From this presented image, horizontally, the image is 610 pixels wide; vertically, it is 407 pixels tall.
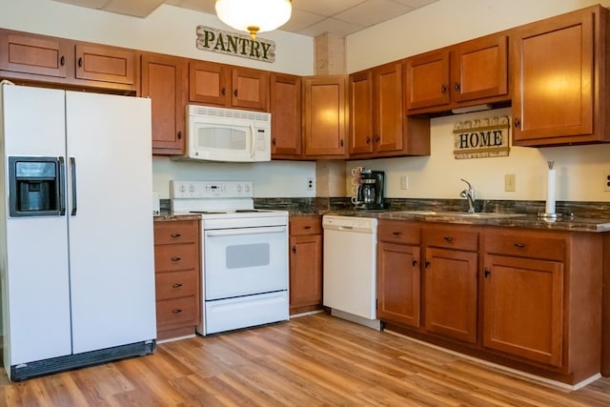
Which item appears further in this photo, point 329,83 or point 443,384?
point 329,83

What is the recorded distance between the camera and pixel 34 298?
2797 mm

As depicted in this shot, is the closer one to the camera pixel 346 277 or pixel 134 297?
pixel 134 297

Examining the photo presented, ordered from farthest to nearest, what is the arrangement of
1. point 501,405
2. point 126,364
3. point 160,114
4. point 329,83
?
point 329,83
point 160,114
point 126,364
point 501,405

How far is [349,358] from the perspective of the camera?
3080mm

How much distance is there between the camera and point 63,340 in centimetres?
288

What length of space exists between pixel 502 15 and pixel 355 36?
1.51 m

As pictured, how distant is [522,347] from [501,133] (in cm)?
145

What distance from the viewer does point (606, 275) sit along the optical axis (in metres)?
2.74

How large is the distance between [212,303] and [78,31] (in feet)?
7.18

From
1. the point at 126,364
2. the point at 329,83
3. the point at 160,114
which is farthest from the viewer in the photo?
the point at 329,83

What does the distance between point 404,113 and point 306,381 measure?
2.12 m

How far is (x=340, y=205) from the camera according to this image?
4688mm

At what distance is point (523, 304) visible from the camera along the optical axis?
8.92 feet

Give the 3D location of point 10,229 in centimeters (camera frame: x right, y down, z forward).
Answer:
(-163, 14, 272)

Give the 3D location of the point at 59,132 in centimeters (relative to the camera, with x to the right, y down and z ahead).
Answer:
(-142, -41, 283)

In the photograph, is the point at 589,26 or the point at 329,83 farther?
the point at 329,83

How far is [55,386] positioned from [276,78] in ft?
9.11

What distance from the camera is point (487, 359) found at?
2.98m

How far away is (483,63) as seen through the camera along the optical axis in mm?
3193

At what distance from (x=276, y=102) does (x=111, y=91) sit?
1.32 meters

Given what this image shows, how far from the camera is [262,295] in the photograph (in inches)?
150

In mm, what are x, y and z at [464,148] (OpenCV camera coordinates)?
(1192, -413, 3658)
